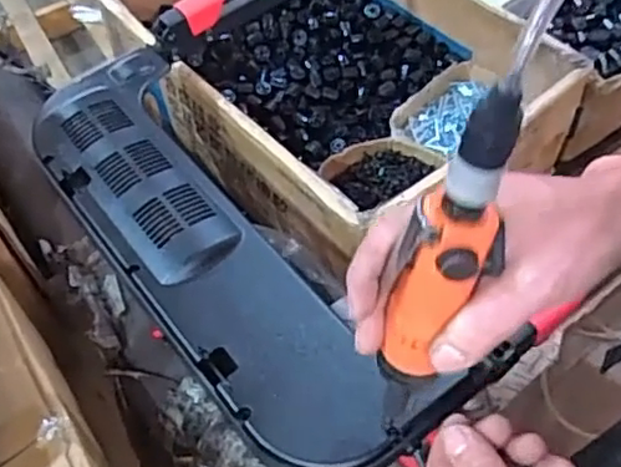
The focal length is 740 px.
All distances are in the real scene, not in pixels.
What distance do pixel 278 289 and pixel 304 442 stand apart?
4.96 inches

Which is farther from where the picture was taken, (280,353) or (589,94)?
(589,94)

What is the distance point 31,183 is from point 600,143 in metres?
0.70

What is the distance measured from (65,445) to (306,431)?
0.569ft

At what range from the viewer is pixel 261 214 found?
889 mm

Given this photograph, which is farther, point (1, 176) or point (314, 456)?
point (1, 176)

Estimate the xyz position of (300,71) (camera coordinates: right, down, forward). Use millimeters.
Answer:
(-16, -220, 1000)

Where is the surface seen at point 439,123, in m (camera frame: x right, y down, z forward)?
(0.158, -0.138, 0.946)

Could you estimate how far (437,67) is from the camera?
3.238 feet

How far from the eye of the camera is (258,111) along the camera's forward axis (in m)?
0.95

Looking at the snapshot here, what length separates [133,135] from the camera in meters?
0.70

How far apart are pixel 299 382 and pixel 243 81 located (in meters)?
0.53

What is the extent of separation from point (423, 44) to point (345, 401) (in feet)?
1.93

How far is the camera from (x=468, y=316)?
15.62 inches

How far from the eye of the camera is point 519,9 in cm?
105.4

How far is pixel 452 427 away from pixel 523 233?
15.7 cm

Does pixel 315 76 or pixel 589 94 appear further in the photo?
pixel 315 76

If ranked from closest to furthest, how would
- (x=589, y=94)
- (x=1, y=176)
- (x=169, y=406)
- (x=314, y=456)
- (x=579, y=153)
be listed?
(x=314, y=456)
(x=169, y=406)
(x=1, y=176)
(x=589, y=94)
(x=579, y=153)

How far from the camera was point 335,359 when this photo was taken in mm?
574

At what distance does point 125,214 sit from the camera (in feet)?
2.10

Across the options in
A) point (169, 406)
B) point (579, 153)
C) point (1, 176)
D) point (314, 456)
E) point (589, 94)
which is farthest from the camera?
point (579, 153)

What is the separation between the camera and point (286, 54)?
101.1cm

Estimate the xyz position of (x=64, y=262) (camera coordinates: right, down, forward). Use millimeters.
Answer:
(-237, 27, 693)
